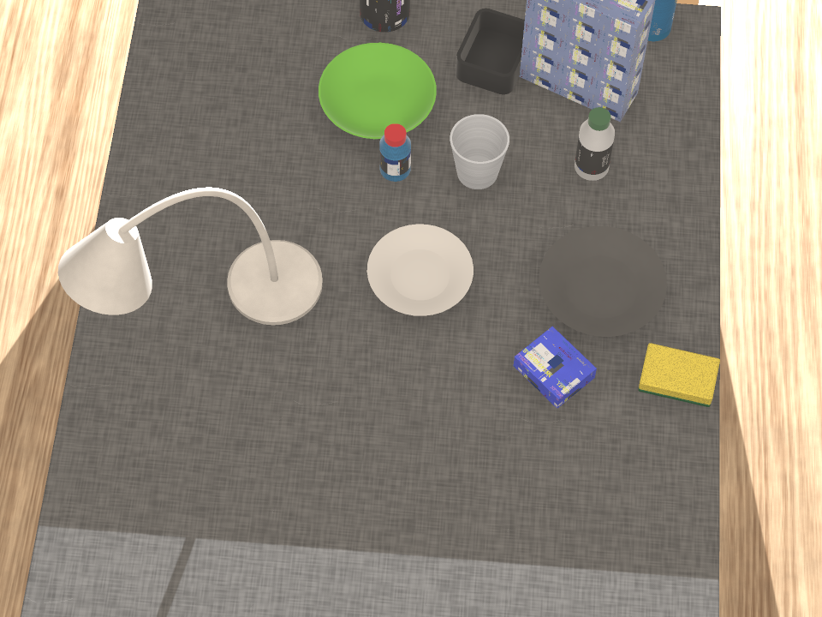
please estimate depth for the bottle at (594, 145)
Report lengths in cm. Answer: 259 cm
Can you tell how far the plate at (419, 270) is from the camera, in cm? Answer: 258 cm
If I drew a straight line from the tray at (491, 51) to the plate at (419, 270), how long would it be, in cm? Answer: 39 cm
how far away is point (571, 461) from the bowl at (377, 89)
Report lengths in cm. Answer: 64 cm
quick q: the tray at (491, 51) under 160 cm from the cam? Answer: no
